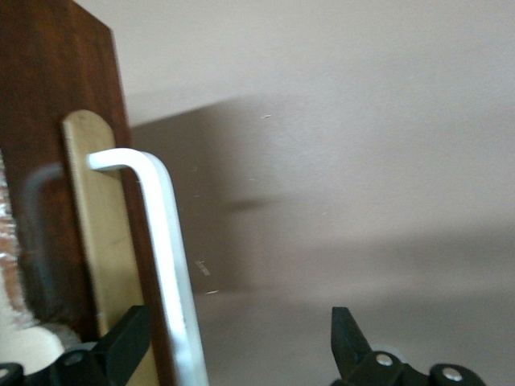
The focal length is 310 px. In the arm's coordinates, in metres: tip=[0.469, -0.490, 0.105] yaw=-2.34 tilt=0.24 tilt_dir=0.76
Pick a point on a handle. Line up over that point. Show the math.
Handle: pixel (165, 242)
Going straight down, the gripper lands at: (279, 257)
Error right in the picture ≈ -0.024 m
Error up in the picture ≈ 0.045 m
Picture right, in the arm's axes = (cos(yaw), sin(yaw)) = (cos(-2.34), sin(-2.34)) = (-0.696, -0.718)
Picture up, in the arm's axes = (-sin(yaw), cos(yaw)) = (0.718, -0.696)
Move = error right · picture right + error up · picture up = -0.024 · (-0.696, -0.718) + 0.045 · (0.718, -0.696) = (0.049, -0.014) m
Target = tip + move = (0.469, -0.490) + (0.049, -0.014) = (0.518, -0.504) m
Length of the move = √(0.049² + (-0.014)²) = 0.051 m
Lined up to begin with (within 0.02 m)? 0.051 ≥ 0.02, so no
